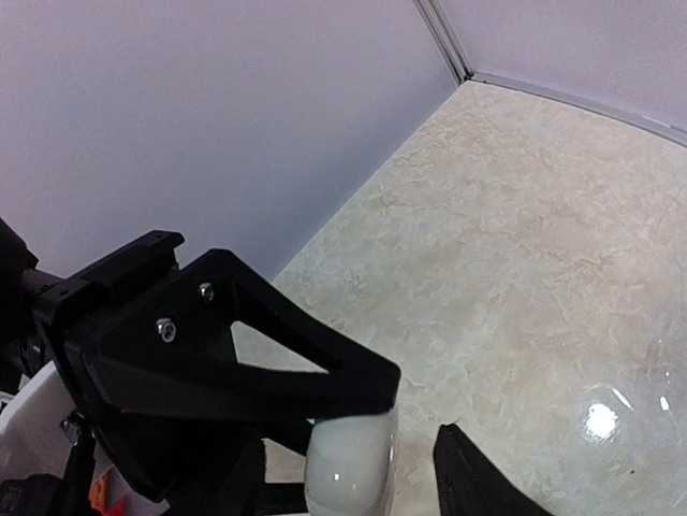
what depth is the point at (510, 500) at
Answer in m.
0.054 m.
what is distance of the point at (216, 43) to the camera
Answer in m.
0.435 m.
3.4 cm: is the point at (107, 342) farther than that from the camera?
Yes.
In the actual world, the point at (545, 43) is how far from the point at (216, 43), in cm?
47.6 cm.
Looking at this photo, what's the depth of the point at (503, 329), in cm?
35.2 cm.
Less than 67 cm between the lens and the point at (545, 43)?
Yes.
